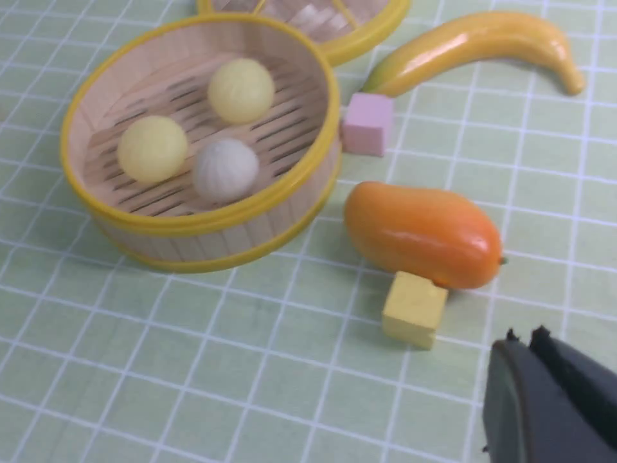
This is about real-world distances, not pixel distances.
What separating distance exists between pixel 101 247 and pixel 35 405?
13.2 centimetres

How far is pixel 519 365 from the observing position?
0.321ft

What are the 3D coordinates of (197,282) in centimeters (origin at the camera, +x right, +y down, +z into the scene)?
(-8.6, 3.9, 44.7)

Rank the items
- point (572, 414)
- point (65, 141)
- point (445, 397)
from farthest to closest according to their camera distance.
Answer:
1. point (65, 141)
2. point (445, 397)
3. point (572, 414)

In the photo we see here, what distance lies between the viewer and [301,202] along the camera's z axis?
43.5cm

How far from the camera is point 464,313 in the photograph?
0.411 meters

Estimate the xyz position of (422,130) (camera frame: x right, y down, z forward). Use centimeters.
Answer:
(9.8, -8.7, 50.5)

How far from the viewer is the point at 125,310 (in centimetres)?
44.3

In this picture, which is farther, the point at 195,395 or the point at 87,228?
the point at 87,228

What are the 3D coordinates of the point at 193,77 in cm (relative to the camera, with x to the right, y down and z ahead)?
(-10.4, -14.0, 53.2)

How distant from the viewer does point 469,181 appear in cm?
47.1

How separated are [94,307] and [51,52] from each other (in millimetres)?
333

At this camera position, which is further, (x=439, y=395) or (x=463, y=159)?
(x=463, y=159)

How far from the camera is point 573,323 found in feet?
1.308

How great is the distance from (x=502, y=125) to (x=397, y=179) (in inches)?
4.05

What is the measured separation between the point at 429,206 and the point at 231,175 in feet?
0.470

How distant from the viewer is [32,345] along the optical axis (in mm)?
438

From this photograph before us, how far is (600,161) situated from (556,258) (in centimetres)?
9.8

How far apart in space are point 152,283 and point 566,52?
39.0cm

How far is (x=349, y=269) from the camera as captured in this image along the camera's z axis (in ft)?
1.443

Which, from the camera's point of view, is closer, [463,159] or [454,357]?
[454,357]

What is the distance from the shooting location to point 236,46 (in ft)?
1.721

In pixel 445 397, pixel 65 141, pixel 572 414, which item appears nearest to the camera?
pixel 572 414
